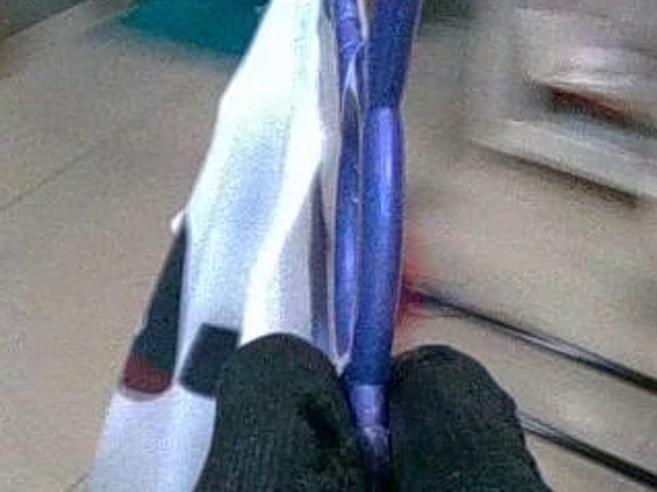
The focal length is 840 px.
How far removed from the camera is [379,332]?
0.093m

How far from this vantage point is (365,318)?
94 mm

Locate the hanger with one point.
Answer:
[369,223]

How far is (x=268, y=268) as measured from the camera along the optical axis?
130 mm

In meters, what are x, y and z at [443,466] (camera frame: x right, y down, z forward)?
(0.010, 0.019, 0.072)

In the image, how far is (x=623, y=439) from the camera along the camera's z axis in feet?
3.078

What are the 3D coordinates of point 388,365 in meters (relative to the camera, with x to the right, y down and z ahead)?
(0.006, 0.014, 0.092)

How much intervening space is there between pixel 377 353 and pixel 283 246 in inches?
1.70

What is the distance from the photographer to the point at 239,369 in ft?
0.276

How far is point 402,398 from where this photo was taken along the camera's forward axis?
8.5 centimetres

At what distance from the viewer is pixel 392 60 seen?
0.293 ft

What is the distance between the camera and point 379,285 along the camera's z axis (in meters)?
0.096

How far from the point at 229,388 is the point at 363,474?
0.017 m
